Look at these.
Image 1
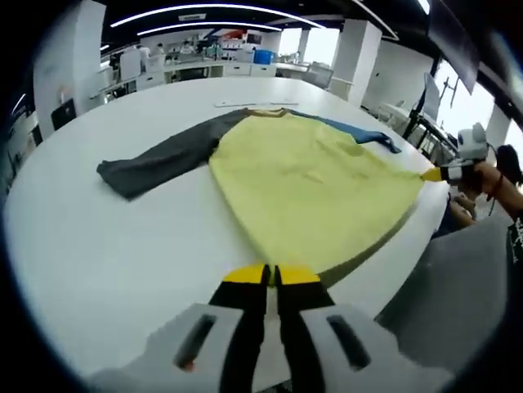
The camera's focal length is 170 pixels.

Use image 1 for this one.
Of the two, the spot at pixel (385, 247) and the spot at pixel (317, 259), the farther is the spot at pixel (385, 247).
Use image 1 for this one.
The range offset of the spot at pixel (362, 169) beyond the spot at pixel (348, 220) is 97mm.
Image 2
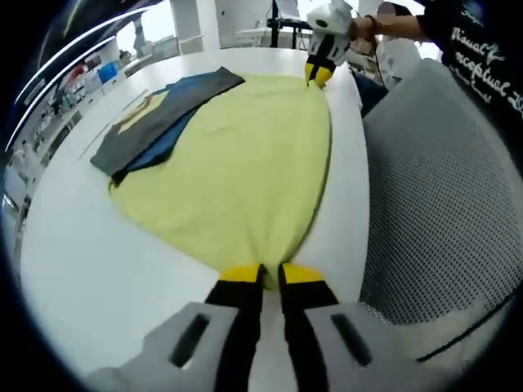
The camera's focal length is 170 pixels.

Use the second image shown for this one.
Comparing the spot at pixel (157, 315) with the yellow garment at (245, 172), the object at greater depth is the yellow garment at (245, 172).
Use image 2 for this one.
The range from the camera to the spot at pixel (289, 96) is 262mm.
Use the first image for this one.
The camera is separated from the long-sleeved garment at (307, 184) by 250mm.
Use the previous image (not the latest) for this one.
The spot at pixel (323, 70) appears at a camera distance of 2189mm.
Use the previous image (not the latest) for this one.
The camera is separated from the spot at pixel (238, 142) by 309mm.
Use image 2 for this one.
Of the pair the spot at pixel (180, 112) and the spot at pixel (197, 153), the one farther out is the spot at pixel (180, 112).
